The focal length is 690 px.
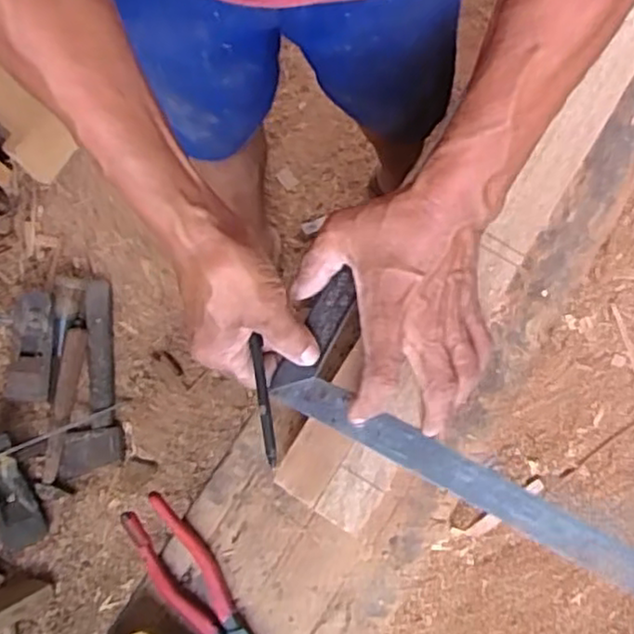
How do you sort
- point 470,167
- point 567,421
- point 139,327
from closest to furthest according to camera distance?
point 470,167 < point 567,421 < point 139,327

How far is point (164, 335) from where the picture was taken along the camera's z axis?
1.203m

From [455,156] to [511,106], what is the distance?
4.3 cm

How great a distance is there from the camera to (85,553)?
42.64 inches

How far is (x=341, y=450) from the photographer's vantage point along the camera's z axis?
0.479m

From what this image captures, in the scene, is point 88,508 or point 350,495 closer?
point 350,495

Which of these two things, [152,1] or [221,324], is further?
[152,1]

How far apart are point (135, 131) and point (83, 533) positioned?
858 mm

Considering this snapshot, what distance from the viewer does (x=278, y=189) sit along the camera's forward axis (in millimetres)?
1262

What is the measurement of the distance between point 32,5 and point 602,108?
16.08 inches

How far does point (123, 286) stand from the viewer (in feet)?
4.059

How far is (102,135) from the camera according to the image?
408mm

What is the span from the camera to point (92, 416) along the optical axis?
1.150m

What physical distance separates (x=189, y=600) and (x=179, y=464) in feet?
1.889

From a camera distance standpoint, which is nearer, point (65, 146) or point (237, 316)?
point (237, 316)

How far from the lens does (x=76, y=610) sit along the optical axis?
1.044 metres

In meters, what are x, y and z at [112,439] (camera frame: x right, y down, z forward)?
(-0.336, 0.201, 1.141)

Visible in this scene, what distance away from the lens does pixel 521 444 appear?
2.709ft

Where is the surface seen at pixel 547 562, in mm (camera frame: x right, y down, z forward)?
(276, 295, 816)

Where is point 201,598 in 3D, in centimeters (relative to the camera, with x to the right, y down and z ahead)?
(-9.2, 22.4, 55.2)

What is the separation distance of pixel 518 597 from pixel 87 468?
0.687 m

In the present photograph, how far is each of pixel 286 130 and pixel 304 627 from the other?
0.976m

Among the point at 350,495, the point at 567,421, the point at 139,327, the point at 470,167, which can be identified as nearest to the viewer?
the point at 470,167
